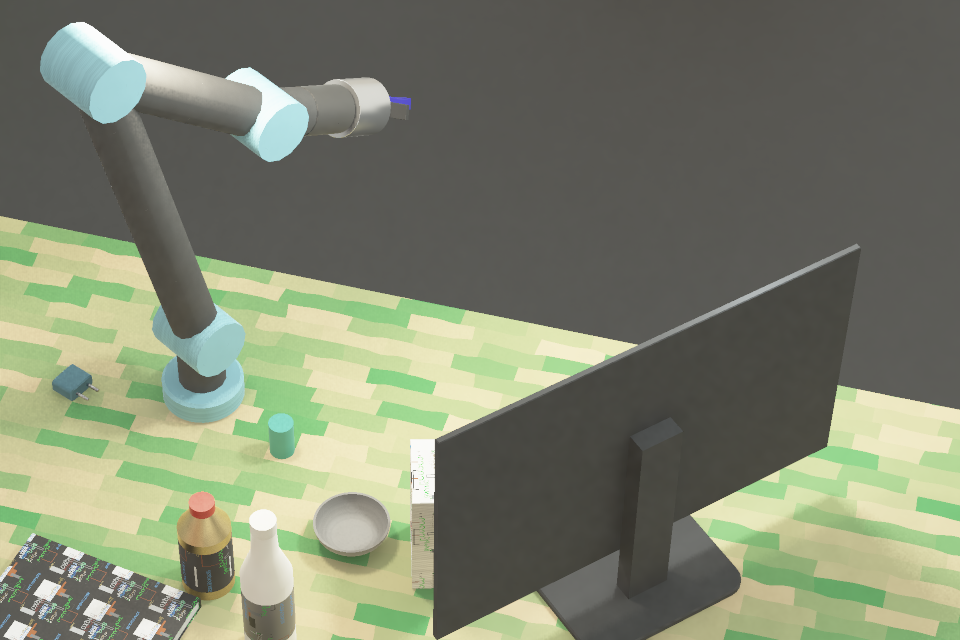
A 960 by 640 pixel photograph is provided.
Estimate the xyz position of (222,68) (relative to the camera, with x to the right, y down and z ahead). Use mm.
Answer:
(-457, -446, 4789)

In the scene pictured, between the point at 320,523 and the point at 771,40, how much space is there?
192.4cm

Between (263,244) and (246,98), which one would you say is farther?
(263,244)

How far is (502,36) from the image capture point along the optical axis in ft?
15.950

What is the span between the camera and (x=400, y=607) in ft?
10.443

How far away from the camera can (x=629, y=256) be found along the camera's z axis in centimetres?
448.7

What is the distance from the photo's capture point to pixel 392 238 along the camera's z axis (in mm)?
4506

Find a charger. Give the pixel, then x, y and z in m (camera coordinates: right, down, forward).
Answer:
[73, 383], at (-0.510, 0.080, 3.389)

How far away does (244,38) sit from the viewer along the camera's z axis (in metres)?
4.845

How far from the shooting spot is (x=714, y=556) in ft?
10.600

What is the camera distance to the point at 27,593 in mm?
3165

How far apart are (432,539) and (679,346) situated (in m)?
0.403

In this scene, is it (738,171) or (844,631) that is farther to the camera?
(738,171)

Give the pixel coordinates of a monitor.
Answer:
(638, 464)

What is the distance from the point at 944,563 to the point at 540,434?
62.2 centimetres

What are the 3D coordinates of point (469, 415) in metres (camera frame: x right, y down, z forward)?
(-0.013, 0.120, 3.390)

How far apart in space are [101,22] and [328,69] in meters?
0.431

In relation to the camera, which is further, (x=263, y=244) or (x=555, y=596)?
(x=263, y=244)

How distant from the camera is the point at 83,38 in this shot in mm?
2889
